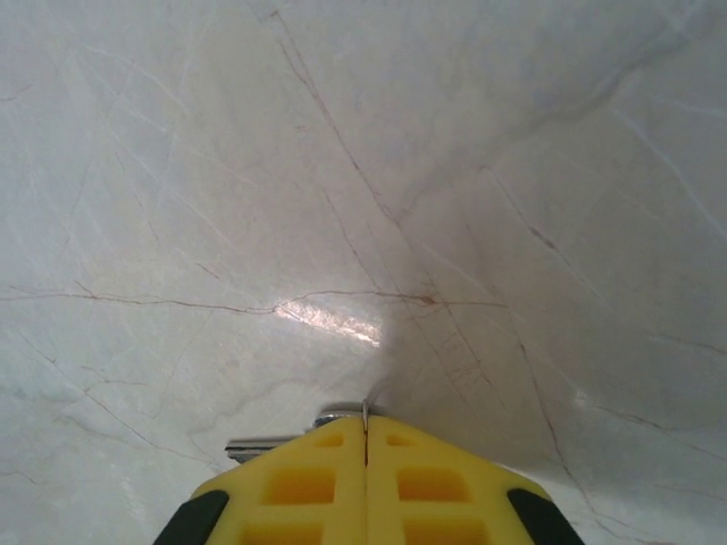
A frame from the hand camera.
Q1. Do you have the counter in sight?
A1. yes

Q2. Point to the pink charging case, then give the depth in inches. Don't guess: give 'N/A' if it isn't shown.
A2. N/A

